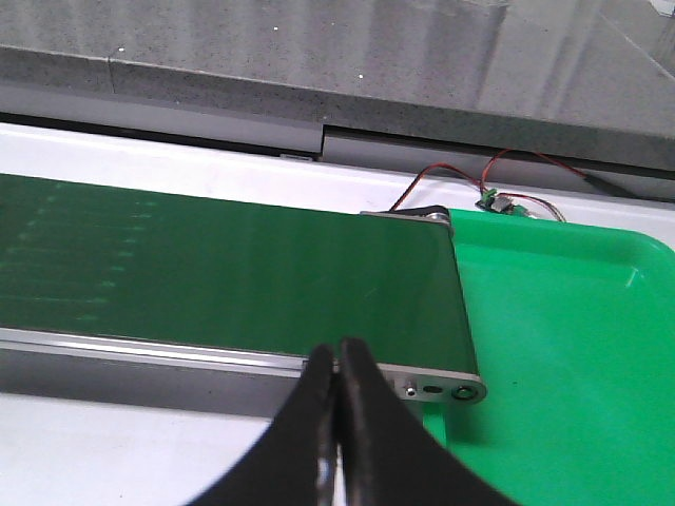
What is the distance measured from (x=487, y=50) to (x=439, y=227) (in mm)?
359

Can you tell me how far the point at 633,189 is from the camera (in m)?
0.59

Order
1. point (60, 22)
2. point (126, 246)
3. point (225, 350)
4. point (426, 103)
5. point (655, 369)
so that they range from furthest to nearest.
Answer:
1. point (60, 22)
2. point (426, 103)
3. point (655, 369)
4. point (126, 246)
5. point (225, 350)

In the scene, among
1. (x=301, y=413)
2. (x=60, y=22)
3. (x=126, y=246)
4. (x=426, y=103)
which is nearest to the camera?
(x=301, y=413)

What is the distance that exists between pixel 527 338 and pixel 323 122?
29.3 centimetres

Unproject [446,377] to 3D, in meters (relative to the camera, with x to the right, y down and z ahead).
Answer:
(0.063, 0.081, 0.309)

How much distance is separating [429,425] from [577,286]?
23.1 centimetres

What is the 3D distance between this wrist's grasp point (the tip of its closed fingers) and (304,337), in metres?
0.21

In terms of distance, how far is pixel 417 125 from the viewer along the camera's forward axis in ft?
1.77

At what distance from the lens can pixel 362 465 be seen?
71 millimetres

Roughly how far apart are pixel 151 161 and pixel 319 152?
182 millimetres

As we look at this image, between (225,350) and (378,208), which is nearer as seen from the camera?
(225,350)

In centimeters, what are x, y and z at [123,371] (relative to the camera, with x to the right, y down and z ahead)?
(-14.1, 8.4, 33.8)

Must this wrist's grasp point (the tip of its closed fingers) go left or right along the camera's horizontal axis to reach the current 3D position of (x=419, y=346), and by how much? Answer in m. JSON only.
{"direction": "right", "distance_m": 0.048}

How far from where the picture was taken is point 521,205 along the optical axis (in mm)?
558

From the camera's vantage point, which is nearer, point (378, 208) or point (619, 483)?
point (619, 483)

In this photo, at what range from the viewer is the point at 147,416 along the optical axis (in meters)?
0.35

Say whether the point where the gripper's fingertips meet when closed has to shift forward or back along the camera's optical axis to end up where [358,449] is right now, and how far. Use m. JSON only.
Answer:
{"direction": "back", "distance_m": 0.042}

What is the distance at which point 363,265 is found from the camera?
377 millimetres

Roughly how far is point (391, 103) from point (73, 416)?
0.39 metres

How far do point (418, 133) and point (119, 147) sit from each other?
326 millimetres

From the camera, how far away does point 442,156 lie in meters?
0.57

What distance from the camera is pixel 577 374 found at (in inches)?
15.57

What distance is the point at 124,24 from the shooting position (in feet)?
1.94

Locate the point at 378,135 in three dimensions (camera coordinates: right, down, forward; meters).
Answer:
(0.040, -0.118, 0.572)

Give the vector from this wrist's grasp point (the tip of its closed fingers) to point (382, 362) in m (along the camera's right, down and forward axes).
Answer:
(0.024, 0.042, 0.198)
